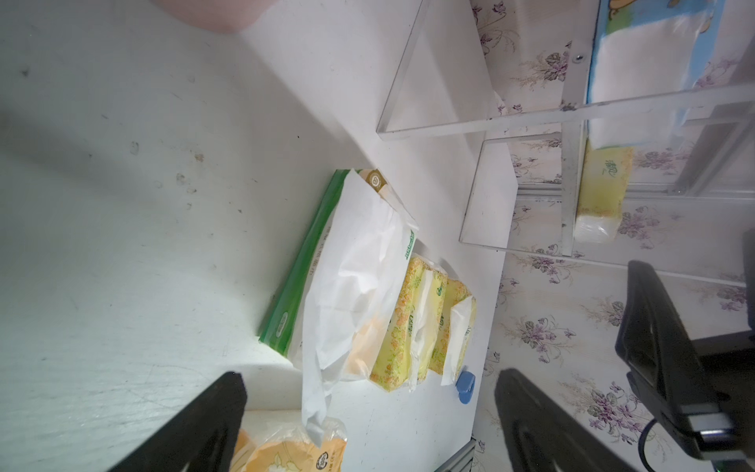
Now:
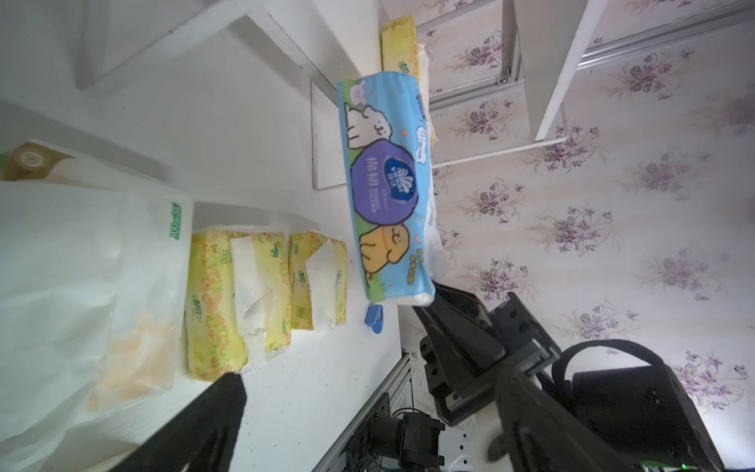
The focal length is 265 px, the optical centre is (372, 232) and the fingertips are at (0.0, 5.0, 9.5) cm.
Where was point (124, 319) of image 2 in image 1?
[370, 309]
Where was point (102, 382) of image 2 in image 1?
[350, 352]
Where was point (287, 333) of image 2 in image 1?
[426, 369]
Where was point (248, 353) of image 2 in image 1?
[411, 373]
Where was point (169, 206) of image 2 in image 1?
[409, 232]
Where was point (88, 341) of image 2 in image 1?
[360, 317]
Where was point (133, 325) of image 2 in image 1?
[371, 315]
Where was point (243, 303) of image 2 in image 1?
[415, 326]
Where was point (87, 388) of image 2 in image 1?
[348, 353]
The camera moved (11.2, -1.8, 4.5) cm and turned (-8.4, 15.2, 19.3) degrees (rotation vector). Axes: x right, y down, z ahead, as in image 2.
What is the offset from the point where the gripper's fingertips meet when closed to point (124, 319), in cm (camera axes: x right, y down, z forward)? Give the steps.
Match in image 1: (370, 309)
Lens distortion: small
With the camera's turn undone = (370, 309) rotated by (8.4, -15.2, -19.3) degrees = (320, 278)
Parallax in x = 320 - 124 = 196 px
Pixels from centre = 320 - 372 = -52 px
Depth = (focal length · move right - pixels from centre · move ahead) / parallax = (265 · 11.2 - (-52) · 4.5) / 196 = (2968 - (-234)) / 196 = 3202 / 196 = 16.3 cm
Right of the camera ≈ -15.3 cm
Down from the camera ≈ 5.0 cm
Offset = (right, down, depth) - fingertips = (-15.3, 5.0, 16.3) - (0.0, 5.0, 9.5) = (-15.3, 0.0, 6.8) cm
Between the fingers? no
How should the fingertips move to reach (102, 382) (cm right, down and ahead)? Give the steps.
Match in image 1: (350, 352)
Lens distortion: small
With the camera's turn undone = (350, 352) rotated by (8.4, -15.2, -19.3) degrees = (316, 324)
Parallax in x = 316 - 102 = 214 px
Pixels from centre = 316 - 372 = -56 px
Depth = (focal length · move right - pixels from centre · move ahead) / parallax = (265 · 11.2 - (-56) · 4.5) / 214 = (2968 - (-252)) / 214 = 3220 / 214 = 15.0 cm
Right of the camera ≈ -15.4 cm
Down from the camera ≈ 8.0 cm
Offset = (right, down, depth) - fingertips = (-15.4, 8.0, 15.0) - (0.0, 5.0, 9.5) = (-15.4, 3.0, 5.5) cm
Between the fingers? no
